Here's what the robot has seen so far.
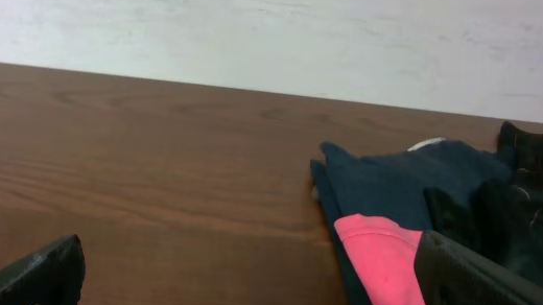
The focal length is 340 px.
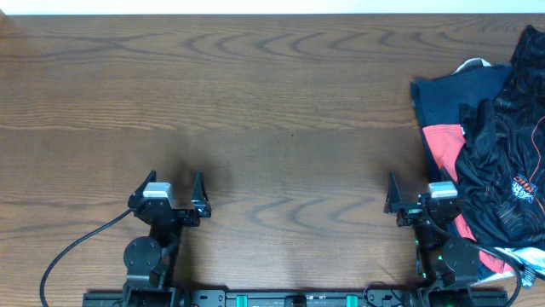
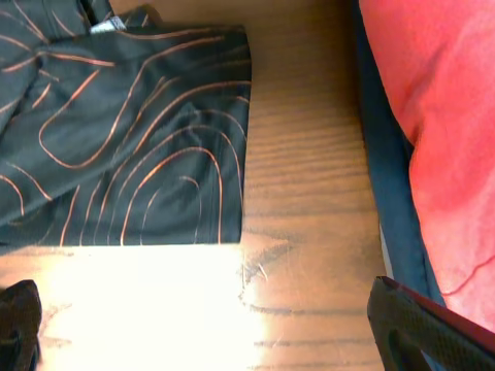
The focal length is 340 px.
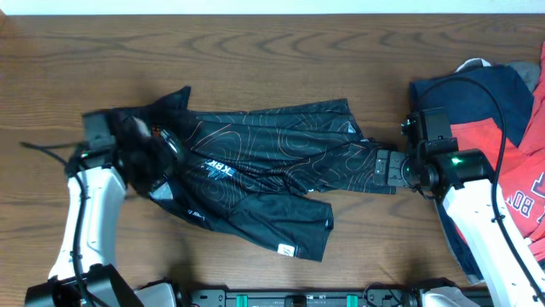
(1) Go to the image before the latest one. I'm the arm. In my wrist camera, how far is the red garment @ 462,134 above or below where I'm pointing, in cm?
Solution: Up 2.4 cm
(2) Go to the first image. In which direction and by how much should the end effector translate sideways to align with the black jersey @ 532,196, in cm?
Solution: Right 26.6 cm
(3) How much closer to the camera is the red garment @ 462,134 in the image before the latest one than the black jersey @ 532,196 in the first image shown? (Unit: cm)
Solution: 14.7 cm
